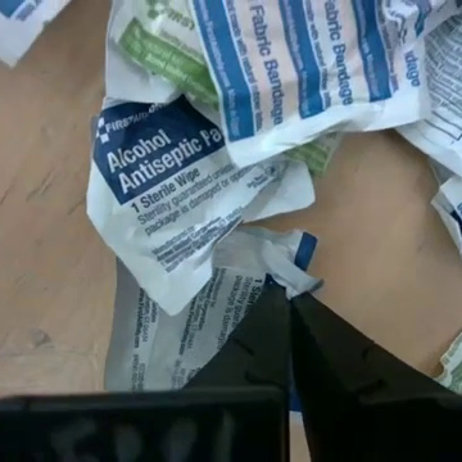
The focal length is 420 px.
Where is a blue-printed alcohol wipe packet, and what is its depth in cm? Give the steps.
Pixel: (170, 193)
Edges: (115, 252), (207, 121)
Apparent span = √((207 − 115)² + (252 − 121)²) = 160 px
True span ≈ 3.5 cm
Distance = focal length × true span / apparent span = 420 × 3.5 / 160 = 9.2 cm
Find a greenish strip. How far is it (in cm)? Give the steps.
Pixel: (146, 49)
Edges: (124, 33), (216, 90)
Apparent span = √((216 − 124)² + (90 − 33)²) = 108 px
True span ≈ 2.0 cm
Distance = focal length × true span / apparent span = 420 × 2.0 / 108 = 7.8 cm
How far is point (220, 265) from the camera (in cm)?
10.4
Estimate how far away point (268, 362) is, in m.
0.067
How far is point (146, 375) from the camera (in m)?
0.106
